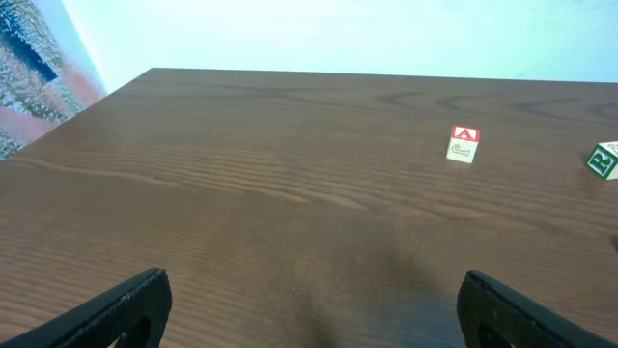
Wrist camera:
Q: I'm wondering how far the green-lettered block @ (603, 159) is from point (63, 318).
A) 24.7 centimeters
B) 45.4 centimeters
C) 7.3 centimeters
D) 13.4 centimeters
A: B
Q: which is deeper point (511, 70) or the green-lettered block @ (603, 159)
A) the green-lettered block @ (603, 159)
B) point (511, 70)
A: B
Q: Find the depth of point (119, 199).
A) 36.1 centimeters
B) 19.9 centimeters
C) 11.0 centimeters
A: A
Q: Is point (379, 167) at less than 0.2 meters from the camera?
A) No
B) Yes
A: A
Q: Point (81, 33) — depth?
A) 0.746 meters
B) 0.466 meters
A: A
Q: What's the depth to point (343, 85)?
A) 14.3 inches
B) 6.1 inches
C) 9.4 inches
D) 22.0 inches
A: D
